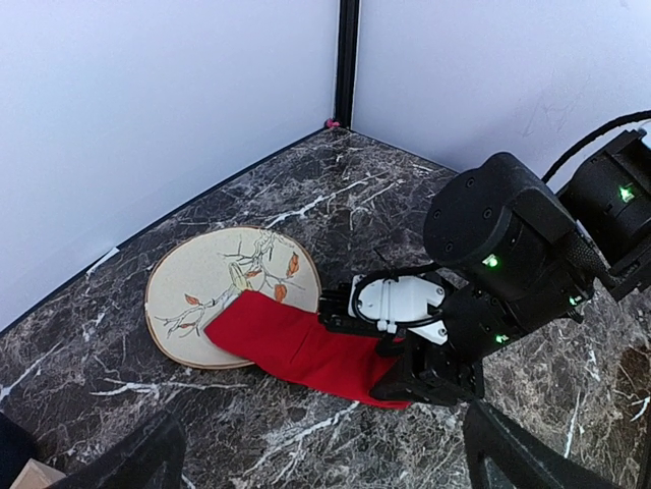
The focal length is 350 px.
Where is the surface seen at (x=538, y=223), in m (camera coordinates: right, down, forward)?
(0.112, -0.011, 0.152)

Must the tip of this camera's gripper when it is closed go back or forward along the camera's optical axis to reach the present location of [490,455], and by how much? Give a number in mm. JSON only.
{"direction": "back", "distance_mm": 19}

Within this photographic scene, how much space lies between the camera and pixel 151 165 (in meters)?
0.46

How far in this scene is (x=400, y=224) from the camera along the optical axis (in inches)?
19.41

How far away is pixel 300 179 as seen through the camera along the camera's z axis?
571mm

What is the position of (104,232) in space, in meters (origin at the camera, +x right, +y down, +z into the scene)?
(-0.309, -0.019, 0.443)

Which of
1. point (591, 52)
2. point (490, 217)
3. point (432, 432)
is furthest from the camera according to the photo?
point (591, 52)

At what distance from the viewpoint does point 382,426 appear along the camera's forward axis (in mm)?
286

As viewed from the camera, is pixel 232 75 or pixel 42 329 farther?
pixel 232 75

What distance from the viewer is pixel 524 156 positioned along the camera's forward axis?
572mm

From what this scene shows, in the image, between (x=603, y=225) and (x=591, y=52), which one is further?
(x=591, y=52)

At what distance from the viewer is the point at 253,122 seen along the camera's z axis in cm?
59.1

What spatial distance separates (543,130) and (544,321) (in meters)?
0.49

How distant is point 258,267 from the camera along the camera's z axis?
0.41 metres

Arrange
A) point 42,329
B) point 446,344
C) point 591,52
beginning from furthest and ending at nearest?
point 591,52 > point 42,329 > point 446,344

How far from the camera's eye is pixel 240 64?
50.6 centimetres

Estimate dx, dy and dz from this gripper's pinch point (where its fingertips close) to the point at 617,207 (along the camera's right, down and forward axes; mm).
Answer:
(162, -73, 50)

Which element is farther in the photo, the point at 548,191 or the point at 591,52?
the point at 591,52

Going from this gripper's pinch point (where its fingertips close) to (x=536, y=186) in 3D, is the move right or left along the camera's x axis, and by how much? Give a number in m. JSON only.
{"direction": "right", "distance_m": 0.101}

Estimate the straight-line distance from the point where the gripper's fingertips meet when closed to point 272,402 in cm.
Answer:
23.7

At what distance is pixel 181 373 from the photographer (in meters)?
0.32

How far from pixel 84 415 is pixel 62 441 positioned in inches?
1.56

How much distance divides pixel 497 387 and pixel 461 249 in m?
0.24

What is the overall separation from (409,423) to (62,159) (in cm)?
48.9

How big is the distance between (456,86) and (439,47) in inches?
3.22

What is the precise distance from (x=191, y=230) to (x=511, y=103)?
586mm

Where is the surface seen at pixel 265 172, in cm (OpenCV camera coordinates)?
(-8.8, -12.6, 58.9)
